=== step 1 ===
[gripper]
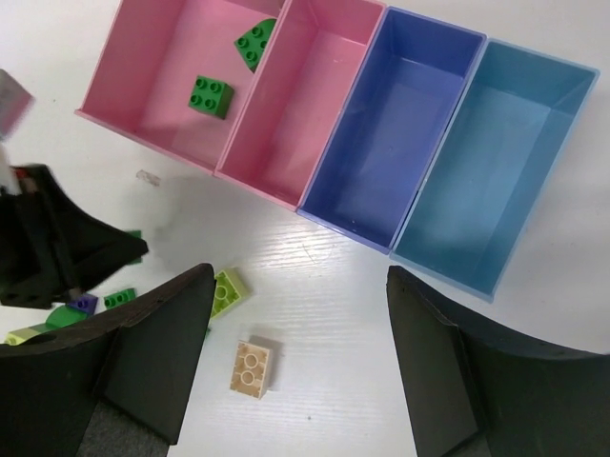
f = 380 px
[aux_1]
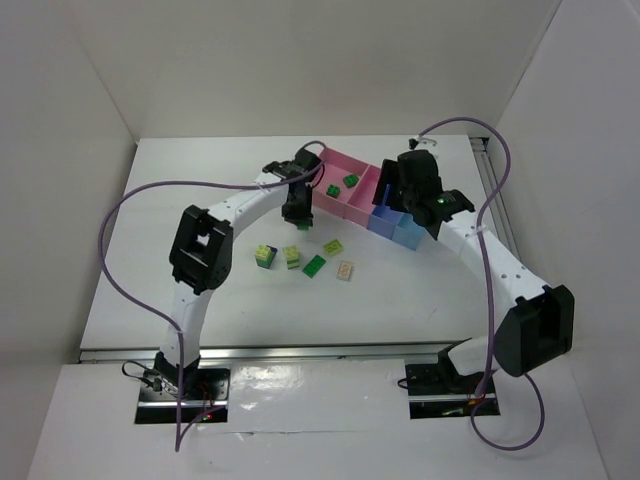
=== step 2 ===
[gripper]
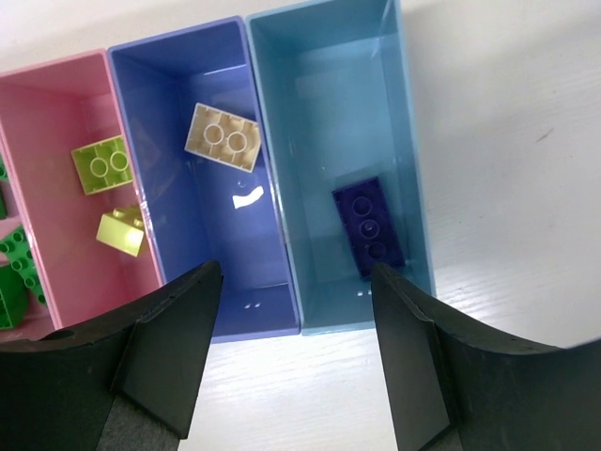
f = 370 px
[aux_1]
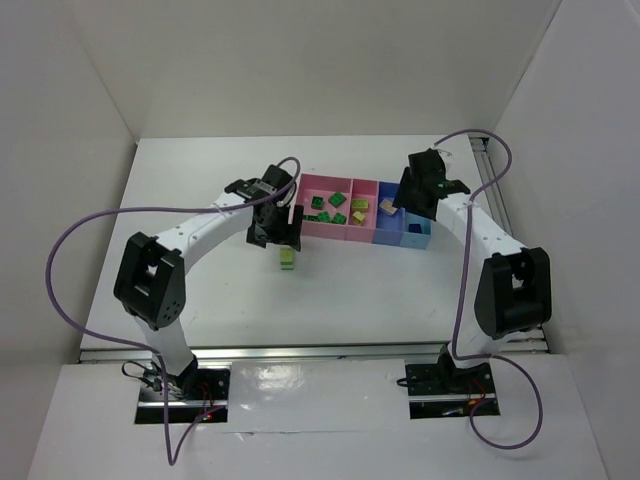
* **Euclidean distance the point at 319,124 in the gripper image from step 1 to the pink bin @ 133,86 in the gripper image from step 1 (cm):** 19.0
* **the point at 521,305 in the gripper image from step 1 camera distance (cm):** 30.9
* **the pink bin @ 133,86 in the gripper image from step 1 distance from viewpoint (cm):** 36.7
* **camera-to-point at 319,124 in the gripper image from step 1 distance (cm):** 34.9
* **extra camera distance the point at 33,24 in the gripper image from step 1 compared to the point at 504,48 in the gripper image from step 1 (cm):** 18.0
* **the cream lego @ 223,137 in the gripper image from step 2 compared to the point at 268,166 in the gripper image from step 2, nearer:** point at 268,166 in the gripper image from step 2
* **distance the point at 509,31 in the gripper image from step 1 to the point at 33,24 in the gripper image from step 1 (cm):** 51.1
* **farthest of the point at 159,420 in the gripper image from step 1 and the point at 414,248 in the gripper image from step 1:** point at 414,248 in the gripper image from step 1
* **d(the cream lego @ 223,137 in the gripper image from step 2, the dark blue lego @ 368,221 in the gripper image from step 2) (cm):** 10.8
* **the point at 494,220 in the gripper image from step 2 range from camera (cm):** 25.0
